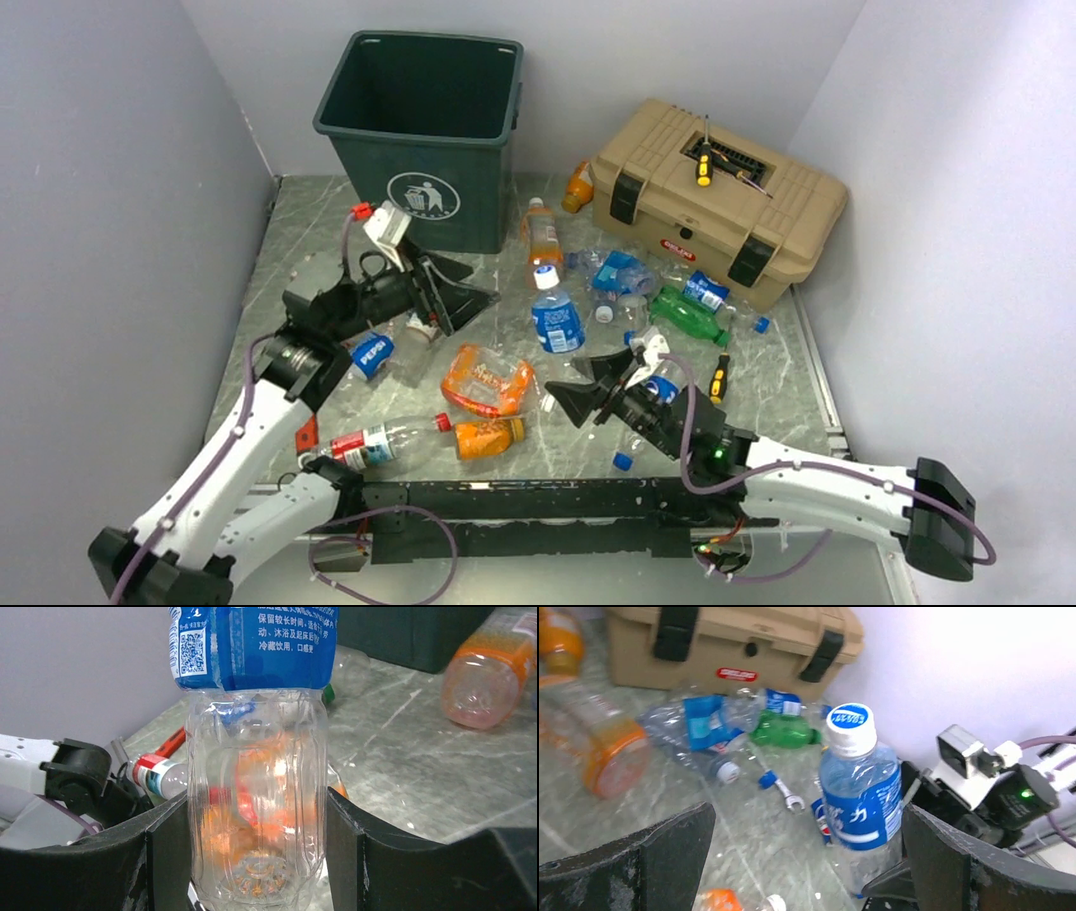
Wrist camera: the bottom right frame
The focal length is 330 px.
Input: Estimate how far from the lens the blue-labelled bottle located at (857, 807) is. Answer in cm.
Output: 22.3 cm
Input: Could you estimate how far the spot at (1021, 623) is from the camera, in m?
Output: 0.601 m
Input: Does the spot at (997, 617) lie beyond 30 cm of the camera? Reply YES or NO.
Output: YES
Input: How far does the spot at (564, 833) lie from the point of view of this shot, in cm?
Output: 39.3 cm
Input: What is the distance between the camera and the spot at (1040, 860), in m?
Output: 0.849 m
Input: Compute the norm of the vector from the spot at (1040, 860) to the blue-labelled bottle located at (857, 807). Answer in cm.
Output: 90.3 cm
